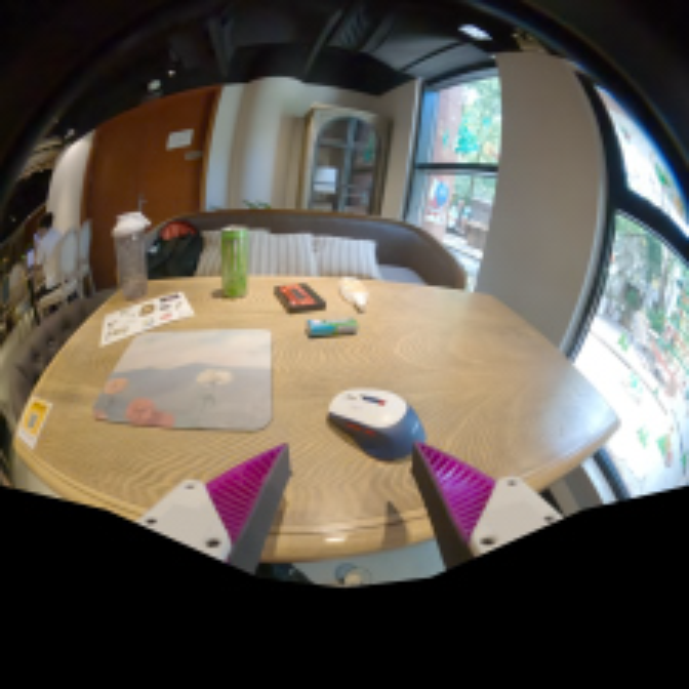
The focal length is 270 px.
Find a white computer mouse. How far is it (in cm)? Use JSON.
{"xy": [379, 422], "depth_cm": 25.1}
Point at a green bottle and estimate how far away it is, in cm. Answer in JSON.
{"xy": [235, 241], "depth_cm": 47.6}
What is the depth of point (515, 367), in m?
0.43
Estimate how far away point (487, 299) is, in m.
0.75
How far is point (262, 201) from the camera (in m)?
2.46
